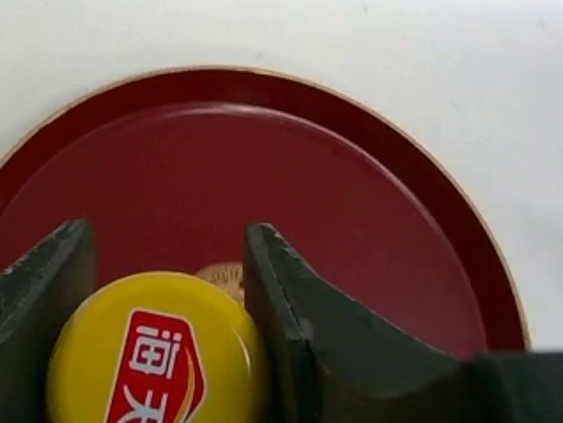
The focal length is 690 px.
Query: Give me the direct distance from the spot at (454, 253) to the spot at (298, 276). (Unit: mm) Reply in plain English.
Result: Around 321 mm.
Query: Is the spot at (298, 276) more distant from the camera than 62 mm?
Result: Yes.
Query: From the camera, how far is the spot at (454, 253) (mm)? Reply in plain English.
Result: The depth is 417 mm.
